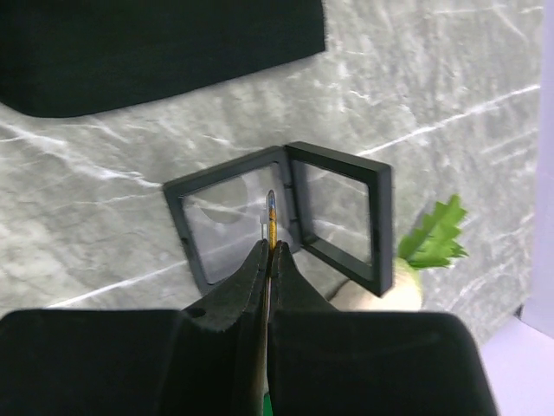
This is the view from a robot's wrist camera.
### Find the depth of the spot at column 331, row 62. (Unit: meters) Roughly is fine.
0.19 m

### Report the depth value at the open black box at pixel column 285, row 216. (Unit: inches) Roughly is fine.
8 in

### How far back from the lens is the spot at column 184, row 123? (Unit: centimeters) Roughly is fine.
16 cm

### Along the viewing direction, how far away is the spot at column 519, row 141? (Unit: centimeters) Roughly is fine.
33 cm

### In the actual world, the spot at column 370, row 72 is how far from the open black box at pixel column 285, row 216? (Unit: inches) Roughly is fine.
4 in

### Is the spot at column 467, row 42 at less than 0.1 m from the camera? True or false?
false

